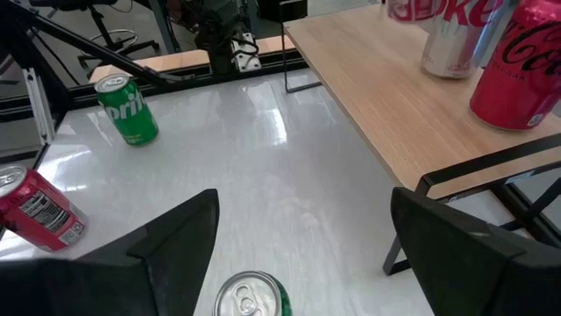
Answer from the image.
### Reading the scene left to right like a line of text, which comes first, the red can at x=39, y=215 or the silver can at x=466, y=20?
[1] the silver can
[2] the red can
[2] the red can

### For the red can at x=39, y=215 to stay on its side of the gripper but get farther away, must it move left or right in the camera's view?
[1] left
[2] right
[1] left

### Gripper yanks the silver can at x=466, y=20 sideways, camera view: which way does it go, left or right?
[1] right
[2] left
[2] left

